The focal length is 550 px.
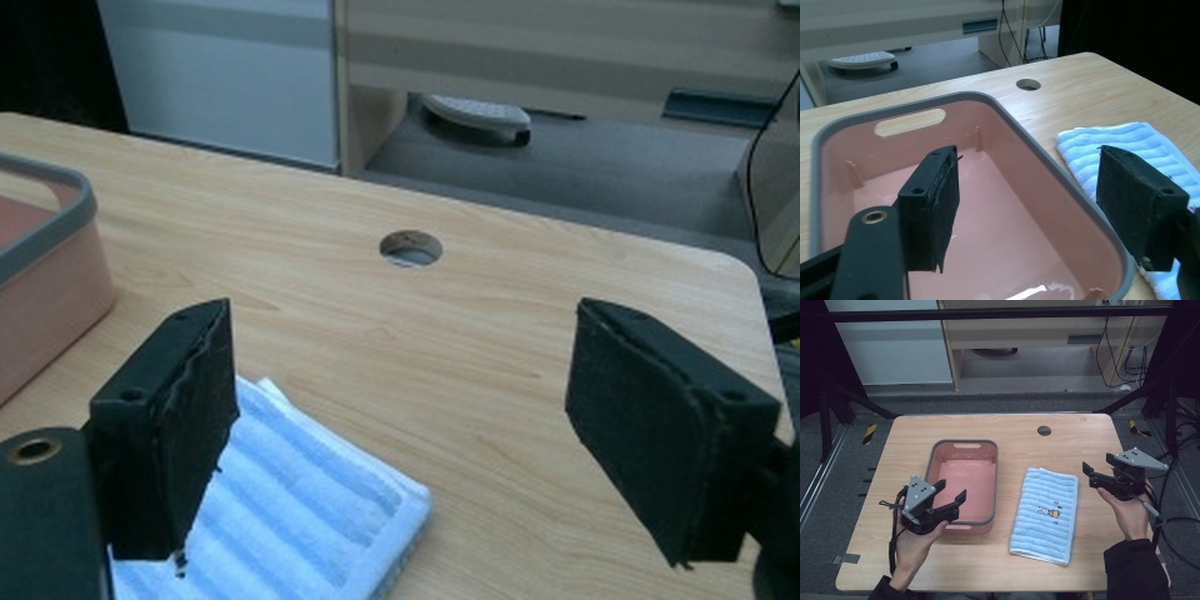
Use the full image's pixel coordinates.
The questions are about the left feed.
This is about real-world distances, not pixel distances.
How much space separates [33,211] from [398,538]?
0.331 meters

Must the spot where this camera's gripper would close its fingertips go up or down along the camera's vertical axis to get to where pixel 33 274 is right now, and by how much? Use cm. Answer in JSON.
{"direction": "up", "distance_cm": 2.1}

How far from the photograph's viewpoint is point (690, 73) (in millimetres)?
1192

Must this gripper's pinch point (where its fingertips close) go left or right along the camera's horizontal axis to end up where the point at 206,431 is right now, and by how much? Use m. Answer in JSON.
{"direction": "left", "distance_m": 0.029}

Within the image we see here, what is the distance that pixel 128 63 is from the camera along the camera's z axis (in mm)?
1523

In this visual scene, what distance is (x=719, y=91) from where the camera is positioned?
1.193 metres

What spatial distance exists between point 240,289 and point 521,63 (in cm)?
113.7

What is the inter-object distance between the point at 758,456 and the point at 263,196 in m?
0.458

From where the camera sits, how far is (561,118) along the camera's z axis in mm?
2029

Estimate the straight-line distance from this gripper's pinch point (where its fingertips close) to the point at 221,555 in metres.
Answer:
0.174

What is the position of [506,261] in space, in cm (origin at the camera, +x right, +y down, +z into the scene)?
(8.0, -2.9, 42.0)

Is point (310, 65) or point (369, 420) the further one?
point (310, 65)

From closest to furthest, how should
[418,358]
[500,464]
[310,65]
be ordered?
[500,464]
[418,358]
[310,65]

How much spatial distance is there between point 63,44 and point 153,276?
3.906 ft

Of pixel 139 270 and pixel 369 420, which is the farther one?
pixel 139 270

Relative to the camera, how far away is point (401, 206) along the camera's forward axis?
1.551ft

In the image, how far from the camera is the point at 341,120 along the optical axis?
1490mm

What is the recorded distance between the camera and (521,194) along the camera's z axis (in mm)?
1623

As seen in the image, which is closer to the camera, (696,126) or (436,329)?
(436,329)

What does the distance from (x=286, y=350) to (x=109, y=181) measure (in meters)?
0.294

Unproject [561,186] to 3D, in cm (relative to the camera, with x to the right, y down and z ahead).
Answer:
(47.7, -34.0, 166.2)

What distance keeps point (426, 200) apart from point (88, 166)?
33.5 cm

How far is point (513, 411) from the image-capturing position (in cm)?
31.2

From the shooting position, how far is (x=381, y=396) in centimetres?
31.6

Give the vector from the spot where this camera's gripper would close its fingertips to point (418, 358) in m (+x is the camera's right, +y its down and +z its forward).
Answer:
(0.011, 0.030, 0.226)

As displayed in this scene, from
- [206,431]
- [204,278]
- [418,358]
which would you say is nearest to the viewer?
[206,431]

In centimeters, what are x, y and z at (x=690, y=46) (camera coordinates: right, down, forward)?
(59.8, -52.3, 116.3)
